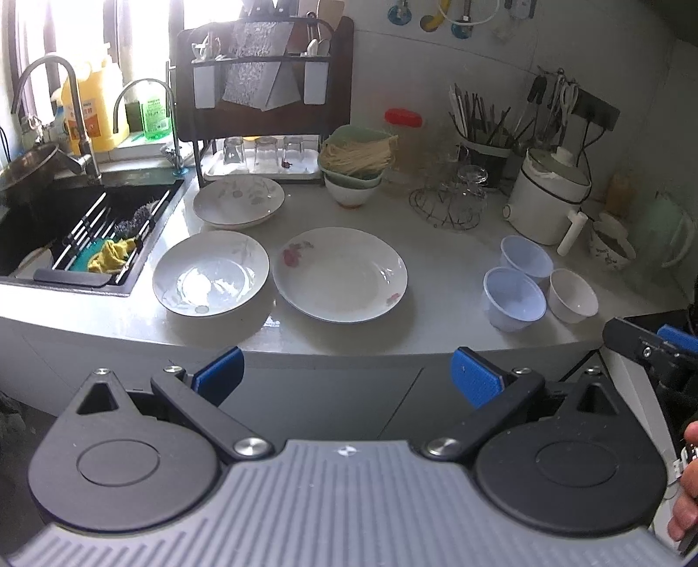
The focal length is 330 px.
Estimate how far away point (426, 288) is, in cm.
52.4
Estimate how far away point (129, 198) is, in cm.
69.3
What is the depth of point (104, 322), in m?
0.394
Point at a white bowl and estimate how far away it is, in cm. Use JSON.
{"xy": [573, 290], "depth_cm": 52.9}
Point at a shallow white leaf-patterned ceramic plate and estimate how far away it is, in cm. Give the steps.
Pixel: (338, 274)
Endpoints: (273, 275), (407, 275)
Size in the image = 407 - 273 = 134 px
Actual size: about 20.0 cm
Depth = focal length * actual size / size in the image = 330 * 20.0 / 134 = 49.3 cm
